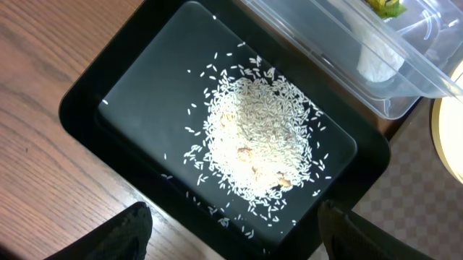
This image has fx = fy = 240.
Forward distance along the gripper's pointing direction, fingertips to the black tray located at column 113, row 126 (meters)?
Answer: 0.153 metres
On which side, left or right, of the fingers is the black tray?
Answer: left
